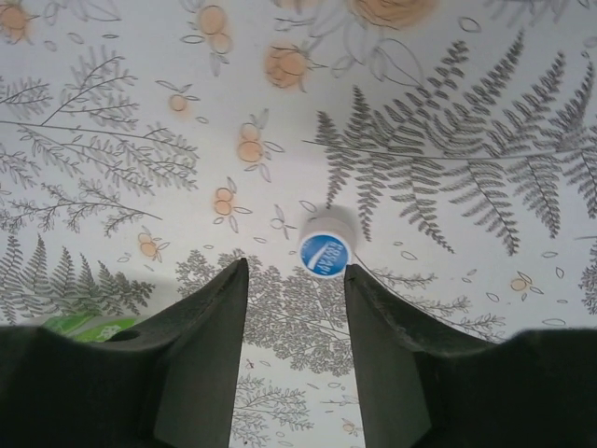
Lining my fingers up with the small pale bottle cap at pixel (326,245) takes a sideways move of 1.5 cm to the right.
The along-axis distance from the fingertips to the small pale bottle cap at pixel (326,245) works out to 2.9 cm.
